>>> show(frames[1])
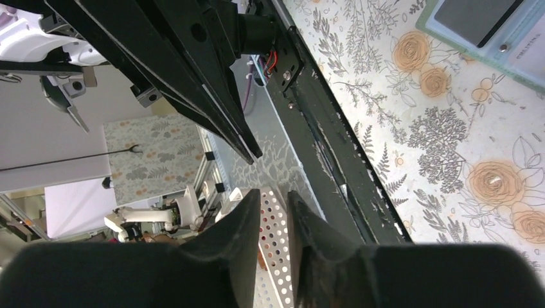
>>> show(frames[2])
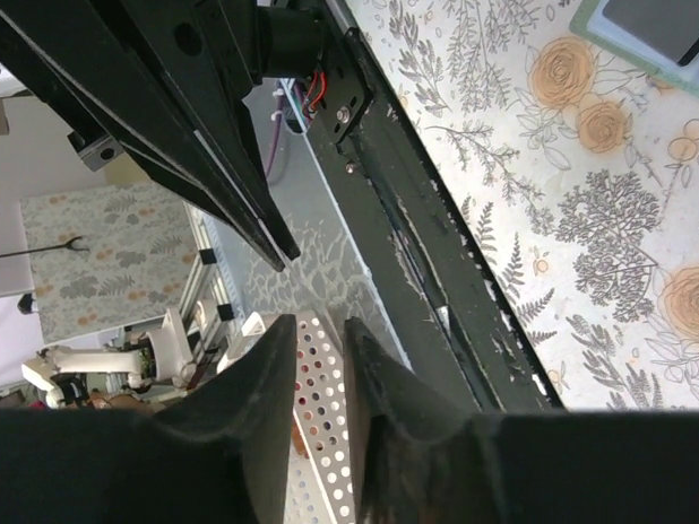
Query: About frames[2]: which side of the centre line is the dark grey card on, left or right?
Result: right
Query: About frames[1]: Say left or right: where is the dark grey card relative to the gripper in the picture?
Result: right
